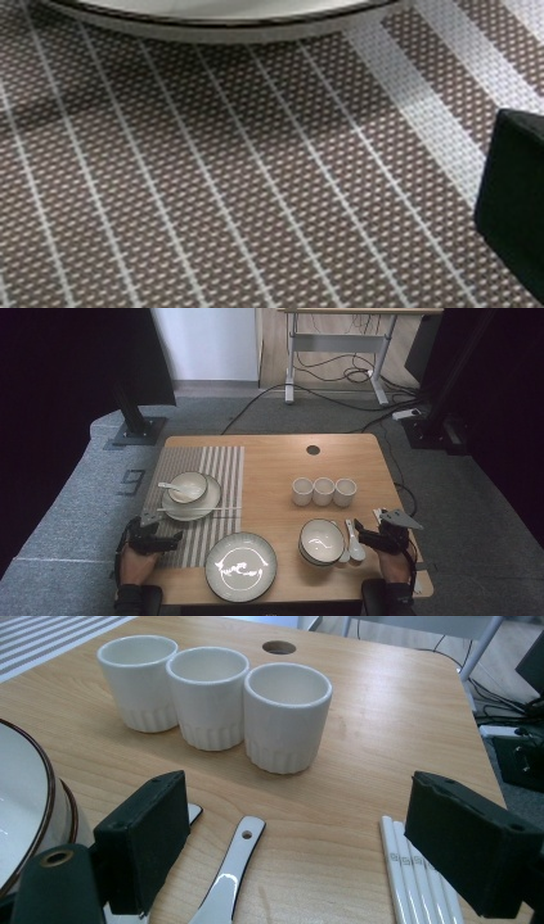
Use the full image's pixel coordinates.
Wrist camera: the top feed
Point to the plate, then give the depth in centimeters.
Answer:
(266,1), 13.7 centimeters

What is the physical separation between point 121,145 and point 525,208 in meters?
0.083

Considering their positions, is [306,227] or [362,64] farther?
[362,64]

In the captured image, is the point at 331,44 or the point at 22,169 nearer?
the point at 22,169

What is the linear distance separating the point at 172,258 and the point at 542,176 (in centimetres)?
7.0

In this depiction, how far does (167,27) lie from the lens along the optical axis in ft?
0.330

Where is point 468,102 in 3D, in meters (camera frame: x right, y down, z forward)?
(0.048, -0.013, 0.137)

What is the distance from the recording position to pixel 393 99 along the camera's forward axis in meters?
0.135

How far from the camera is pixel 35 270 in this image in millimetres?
108

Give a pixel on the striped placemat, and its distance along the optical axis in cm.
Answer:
[193, 243], 11.4 cm

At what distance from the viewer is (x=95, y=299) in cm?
10.7

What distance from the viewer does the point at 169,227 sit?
11.5 cm

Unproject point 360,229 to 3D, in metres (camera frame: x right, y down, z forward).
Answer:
(0.019, 0.017, 0.119)

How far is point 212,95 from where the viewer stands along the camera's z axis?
0.131m

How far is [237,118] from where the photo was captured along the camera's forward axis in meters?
0.129

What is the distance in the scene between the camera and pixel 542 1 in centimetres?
15.4

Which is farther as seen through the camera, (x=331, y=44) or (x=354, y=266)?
(x=331, y=44)

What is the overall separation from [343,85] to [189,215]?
0.169 feet

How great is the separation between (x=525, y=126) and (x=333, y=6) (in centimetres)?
5.9
